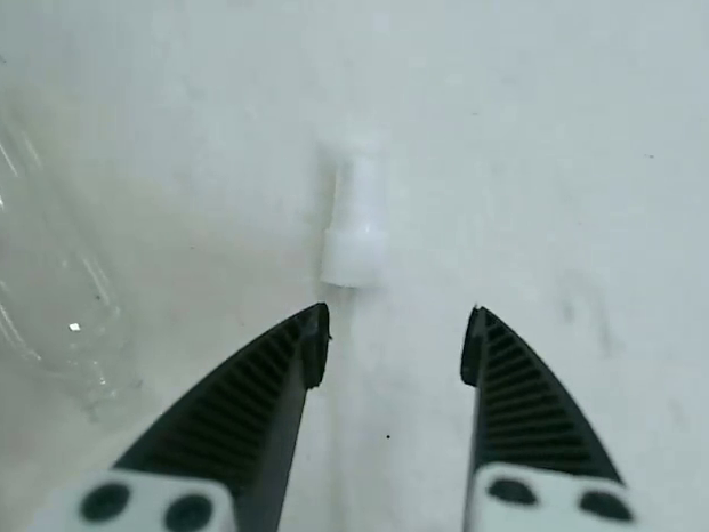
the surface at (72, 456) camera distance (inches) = 7.8
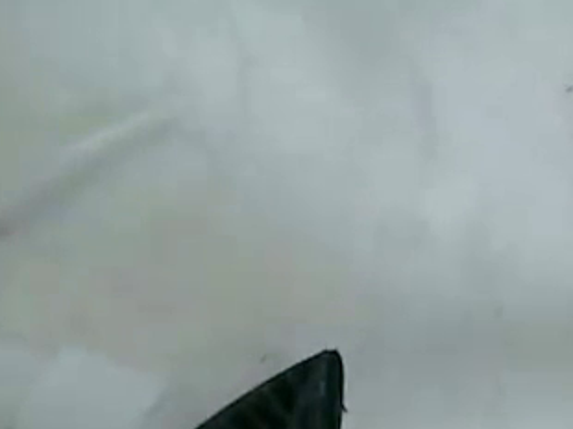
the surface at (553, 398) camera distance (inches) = 5.4
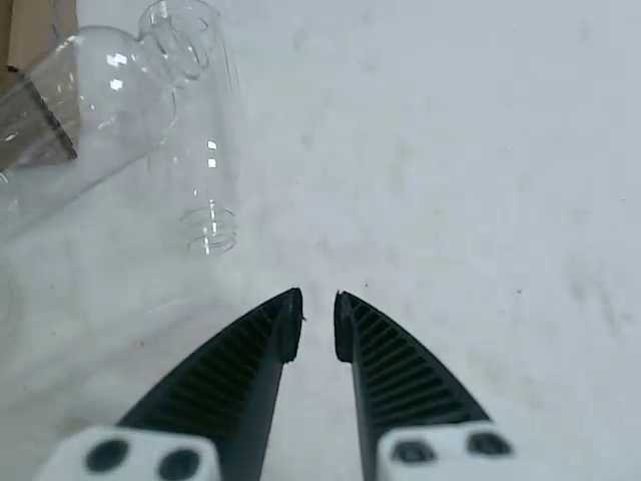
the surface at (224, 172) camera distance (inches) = 8.3
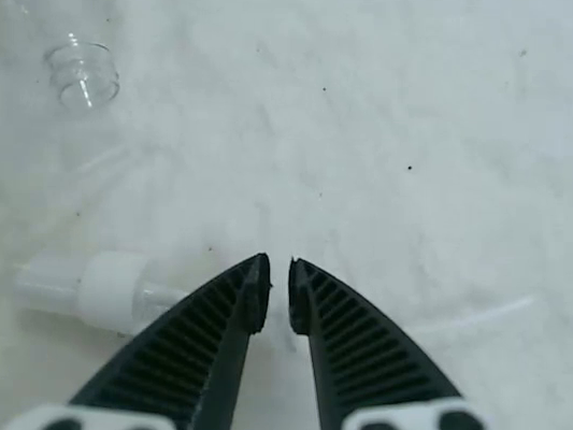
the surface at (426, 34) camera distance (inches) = 6.5
